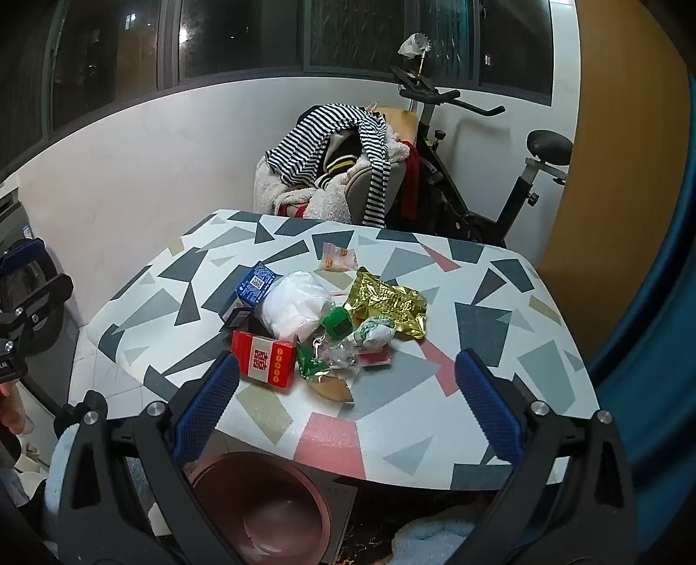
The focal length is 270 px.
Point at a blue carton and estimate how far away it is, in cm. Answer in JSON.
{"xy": [257, 284], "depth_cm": 39.0}
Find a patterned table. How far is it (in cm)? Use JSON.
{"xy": [500, 330], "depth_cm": 40.2}
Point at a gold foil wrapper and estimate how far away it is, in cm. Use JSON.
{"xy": [387, 299], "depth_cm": 41.1}
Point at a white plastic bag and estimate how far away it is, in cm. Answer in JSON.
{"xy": [298, 306], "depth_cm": 36.0}
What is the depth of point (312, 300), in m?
0.36
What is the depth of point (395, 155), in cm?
89.9
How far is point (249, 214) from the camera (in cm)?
78.6
